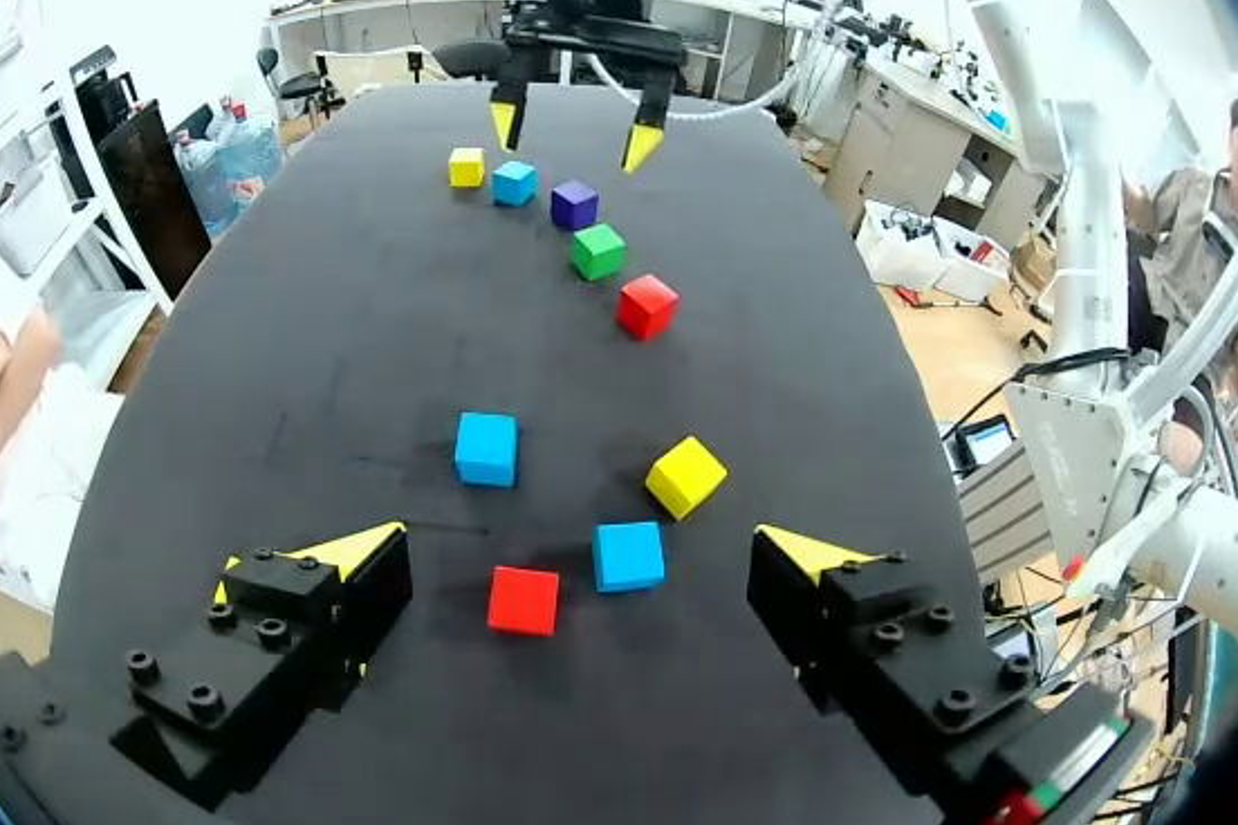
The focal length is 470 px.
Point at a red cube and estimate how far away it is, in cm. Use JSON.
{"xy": [649, 303], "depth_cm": 32.1}
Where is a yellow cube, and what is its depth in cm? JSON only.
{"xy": [682, 478], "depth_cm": 24.3}
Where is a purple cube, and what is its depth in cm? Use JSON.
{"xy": [573, 198], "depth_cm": 39.6}
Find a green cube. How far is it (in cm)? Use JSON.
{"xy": [597, 249], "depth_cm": 35.6}
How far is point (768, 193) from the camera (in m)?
0.50
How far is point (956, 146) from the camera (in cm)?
135.9
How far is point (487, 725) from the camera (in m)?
0.18
